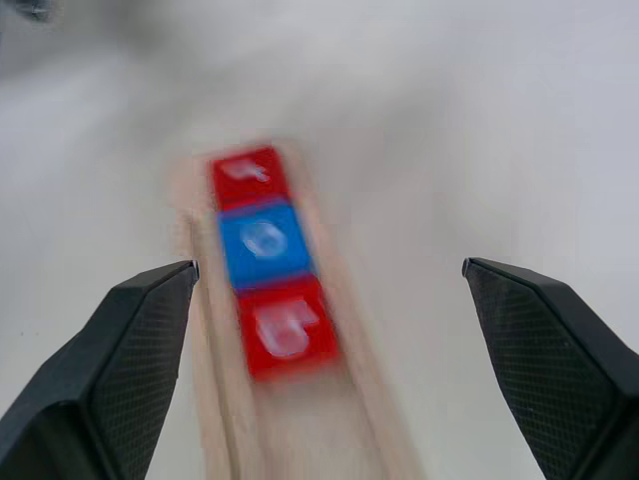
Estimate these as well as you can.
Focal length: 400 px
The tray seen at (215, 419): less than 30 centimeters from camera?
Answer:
yes
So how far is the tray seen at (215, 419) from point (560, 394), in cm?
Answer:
10.3 centimeters
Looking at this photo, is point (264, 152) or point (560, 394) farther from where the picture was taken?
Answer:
point (264, 152)
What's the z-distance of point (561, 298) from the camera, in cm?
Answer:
7.1 centimeters
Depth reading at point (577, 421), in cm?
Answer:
6.2 centimeters
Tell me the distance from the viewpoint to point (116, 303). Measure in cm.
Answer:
7.1 centimeters
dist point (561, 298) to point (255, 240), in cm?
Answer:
10.2 centimeters
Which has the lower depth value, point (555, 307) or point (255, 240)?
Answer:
point (555, 307)
